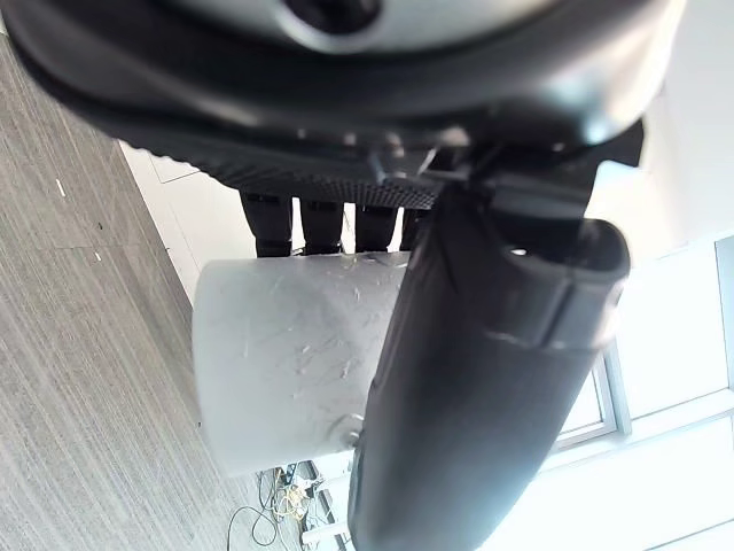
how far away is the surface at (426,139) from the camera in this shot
4.9 centimeters or so.
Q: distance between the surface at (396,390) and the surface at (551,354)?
I get 2.8 centimeters.
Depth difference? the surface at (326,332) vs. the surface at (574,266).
6.7 centimeters.
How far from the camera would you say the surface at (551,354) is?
Close to 5.3 centimeters.
